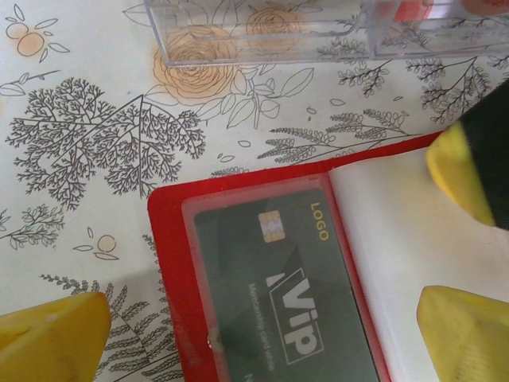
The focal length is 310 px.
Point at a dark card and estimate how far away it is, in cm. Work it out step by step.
Position in the image: (289, 318)
Edges: (215, 312), (350, 284)
Apparent size = √((350 − 215)² + (312 − 284)²) = 138 px
Real size ≈ 5.4 cm
Distance from the camera = focal length × real size / apparent size = 310 × 5.4 / 138 = 12.1 cm
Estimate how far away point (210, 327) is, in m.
0.113
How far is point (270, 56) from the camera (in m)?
0.148
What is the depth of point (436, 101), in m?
0.146
